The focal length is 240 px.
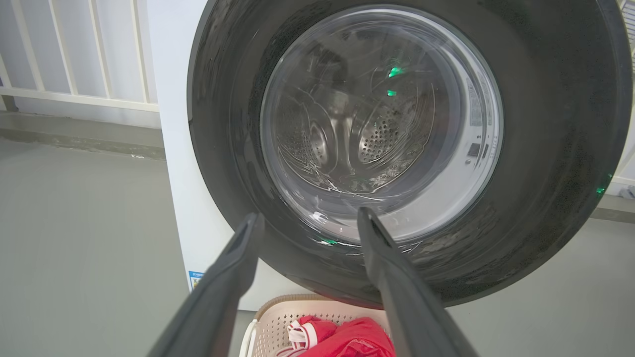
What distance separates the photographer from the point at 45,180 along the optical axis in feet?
2.78

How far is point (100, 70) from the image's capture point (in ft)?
3.04

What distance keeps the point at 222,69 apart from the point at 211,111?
5.1 cm

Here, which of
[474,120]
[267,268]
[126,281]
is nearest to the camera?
[474,120]

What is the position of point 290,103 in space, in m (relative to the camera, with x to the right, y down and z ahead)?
(-0.034, -0.099, 0.346)

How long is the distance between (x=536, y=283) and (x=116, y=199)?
4.508ft

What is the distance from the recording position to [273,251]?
0.36 metres

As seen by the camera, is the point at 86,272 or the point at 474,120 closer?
the point at 474,120

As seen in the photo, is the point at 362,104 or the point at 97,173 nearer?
the point at 362,104

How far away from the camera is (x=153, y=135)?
107.6 centimetres

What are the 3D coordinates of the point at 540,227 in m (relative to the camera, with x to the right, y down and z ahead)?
(0.242, 0.059, 0.251)

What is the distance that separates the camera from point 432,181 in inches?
15.39

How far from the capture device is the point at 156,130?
1107 millimetres

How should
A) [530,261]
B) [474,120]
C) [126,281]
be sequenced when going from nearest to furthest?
[530,261]
[474,120]
[126,281]

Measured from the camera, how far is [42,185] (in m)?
0.82

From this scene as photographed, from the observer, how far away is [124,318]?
487 millimetres

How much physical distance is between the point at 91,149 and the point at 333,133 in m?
1.19

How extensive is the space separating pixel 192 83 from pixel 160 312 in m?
0.50

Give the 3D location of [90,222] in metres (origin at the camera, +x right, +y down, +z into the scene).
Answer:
(-0.672, 0.147, 0.707)

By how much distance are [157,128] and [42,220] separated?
0.56m

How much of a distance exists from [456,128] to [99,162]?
1.29 meters

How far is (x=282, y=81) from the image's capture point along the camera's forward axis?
318 millimetres

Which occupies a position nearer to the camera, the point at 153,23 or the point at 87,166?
the point at 153,23
